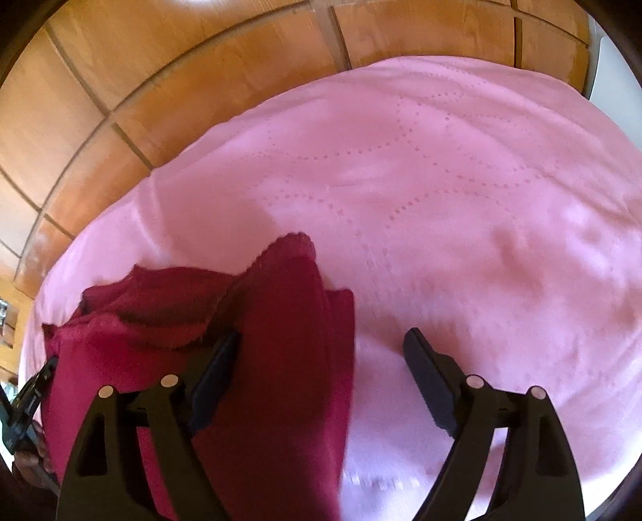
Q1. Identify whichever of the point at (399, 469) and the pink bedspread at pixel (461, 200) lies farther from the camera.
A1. Checking the point at (399, 469) against the pink bedspread at pixel (461, 200), the farther from the camera turns out to be the pink bedspread at pixel (461, 200).

